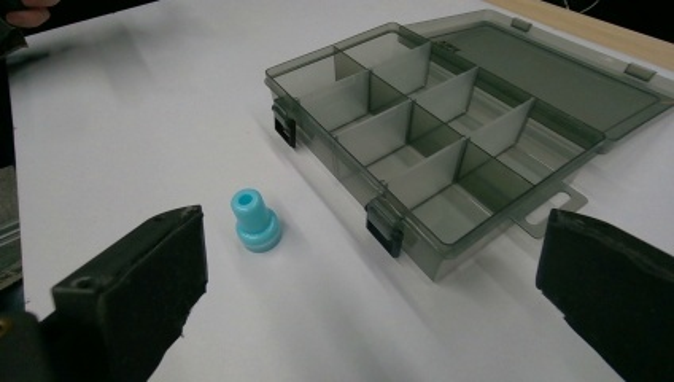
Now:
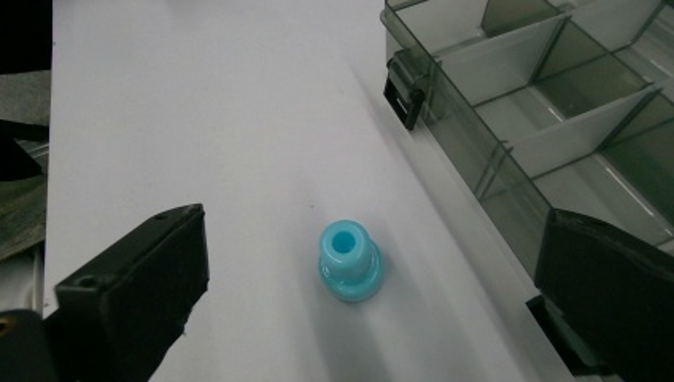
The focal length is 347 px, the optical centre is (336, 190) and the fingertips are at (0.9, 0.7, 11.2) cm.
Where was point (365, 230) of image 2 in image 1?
[259, 193]
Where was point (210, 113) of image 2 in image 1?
[153, 158]
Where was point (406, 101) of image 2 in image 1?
[285, 128]
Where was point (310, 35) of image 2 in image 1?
[223, 101]
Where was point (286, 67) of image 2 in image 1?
[207, 122]
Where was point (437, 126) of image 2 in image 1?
[312, 143]
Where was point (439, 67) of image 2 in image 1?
[298, 104]
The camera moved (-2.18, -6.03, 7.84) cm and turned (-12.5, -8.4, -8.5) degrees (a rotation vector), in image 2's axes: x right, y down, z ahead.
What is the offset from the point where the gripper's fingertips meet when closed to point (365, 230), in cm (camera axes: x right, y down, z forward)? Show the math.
In image 1: (259, 193)
Lens distortion: small
Corrected for the turn = (259, 193) rotated by (12.5, 8.4, 8.5) degrees = (316, 109)
Disparity in y = 109 − 230 = -121 px
Pixels from centre = 109 − 190 = -81 px
Depth = (focal length × move down − pixels from centre × move ahead) / disparity = (347 × (-6.03) − (-81) × 7.84) / (-121) = (-2092.41 − (-635.04)) / (-121) = -1457.37 / (-121) = 12.0 cm
Right of the camera = (x − centre x) × depth / focal length = (365 − 336) × 12.0 / 347 = 1.0 cm
Down from the camera = (y − centre y) × depth / focal length = (230 − 190) × 12.0 / 347 = 1.4 cm
From the fingertips = (right, down, depth) − fingertips = (1.0, 1.4, 12.0) − (0.9, 0.7, 11.2) = (0.1, 0.7, 0.8) cm
Is that point where the fingertips would close? maybe
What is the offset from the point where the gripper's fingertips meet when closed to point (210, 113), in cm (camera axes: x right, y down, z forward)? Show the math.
In image 1: (153, 158)
Lens distortion: small
Corrected for the turn = (153, 158) rotated by (12.5, 8.4, 8.5) degrees = (218, 60)
Disparity in y = 60 − 113 = -53 px
Pixels from centre = 60 − 190 = -130 px
Depth = (focal length × move down − pixels from centre × move ahead) / disparity = (347 × (-6.03) − (-130) × 7.84) / (-53) = (-2092.41 − (-1019.2)) / (-53) = -1073.21 / (-53) = 20.2 cm
Right of the camera = (x − centre x) × depth / focal length = (210 − 336) × 20.2 / 347 = -7.3 cm
Down from the camera = (y − centre y) × depth / focal length = (113 − 190) × 20.2 / 347 = -4.5 cm
From the fingertips = (right, down, depth) − fingertips = (-7.3, -4.5, 20.2) − (0.9, 0.7, 11.2) = (-8.2, -5.2, 9.0) cm
Is that point where the fingertips would close? no
